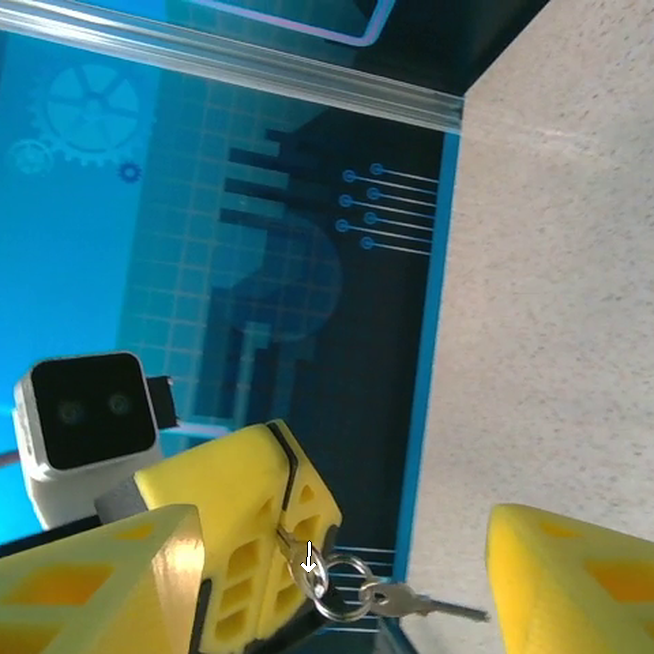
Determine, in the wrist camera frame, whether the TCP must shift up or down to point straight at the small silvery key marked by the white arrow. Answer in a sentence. In the camera picture, the vertical way to aim at the small silvery key marked by the white arrow is down.
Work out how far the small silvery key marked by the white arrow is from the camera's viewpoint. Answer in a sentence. The small silvery key marked by the white arrow sits 0.140 metres from the camera.
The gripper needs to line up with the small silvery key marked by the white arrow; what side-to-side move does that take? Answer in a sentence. Seen from the wrist camera, the small silvery key marked by the white arrow is offset from the fingertips by 0.009 metres to the left.
